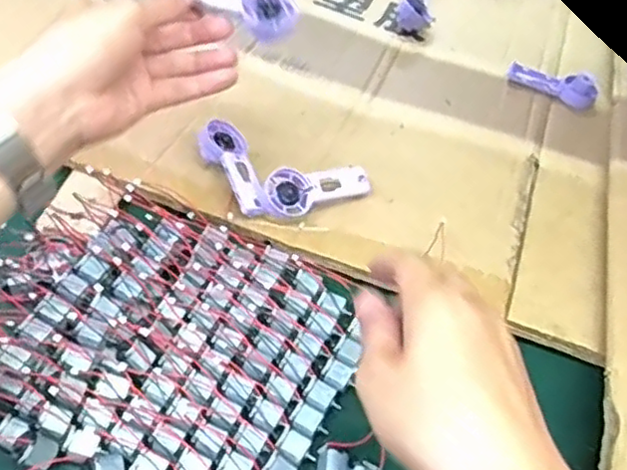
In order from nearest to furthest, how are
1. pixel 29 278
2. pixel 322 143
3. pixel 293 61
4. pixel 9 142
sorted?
pixel 9 142 → pixel 29 278 → pixel 322 143 → pixel 293 61

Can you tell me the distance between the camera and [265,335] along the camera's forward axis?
47.0 cm

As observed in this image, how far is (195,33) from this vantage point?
18.41 inches

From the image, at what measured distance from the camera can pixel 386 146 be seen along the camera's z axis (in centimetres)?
61.0

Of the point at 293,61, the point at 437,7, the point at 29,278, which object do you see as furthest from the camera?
the point at 437,7

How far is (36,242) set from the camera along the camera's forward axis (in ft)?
1.620

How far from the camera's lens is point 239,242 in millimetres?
514

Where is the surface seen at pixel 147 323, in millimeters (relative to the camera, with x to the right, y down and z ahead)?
(-114, 60, 454)

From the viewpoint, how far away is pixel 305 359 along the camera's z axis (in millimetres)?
461

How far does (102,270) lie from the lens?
0.471 metres

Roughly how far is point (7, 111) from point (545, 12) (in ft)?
2.183

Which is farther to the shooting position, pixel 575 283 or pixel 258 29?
pixel 575 283

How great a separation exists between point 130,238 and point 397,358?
0.252 metres

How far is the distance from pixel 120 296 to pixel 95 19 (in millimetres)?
184

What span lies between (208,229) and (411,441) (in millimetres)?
281

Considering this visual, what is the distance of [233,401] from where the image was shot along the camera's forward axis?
43.7 cm

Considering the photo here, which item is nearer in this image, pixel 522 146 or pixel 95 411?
pixel 95 411

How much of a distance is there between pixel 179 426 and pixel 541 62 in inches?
21.80

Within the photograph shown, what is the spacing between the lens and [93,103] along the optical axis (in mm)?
379

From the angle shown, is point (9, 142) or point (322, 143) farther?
point (322, 143)

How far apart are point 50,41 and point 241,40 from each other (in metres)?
0.337

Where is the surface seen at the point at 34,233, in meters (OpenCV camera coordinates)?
(-0.205, -0.001, 0.488)

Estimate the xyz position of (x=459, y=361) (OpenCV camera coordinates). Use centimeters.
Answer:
(6.2, 5.5, 28.5)
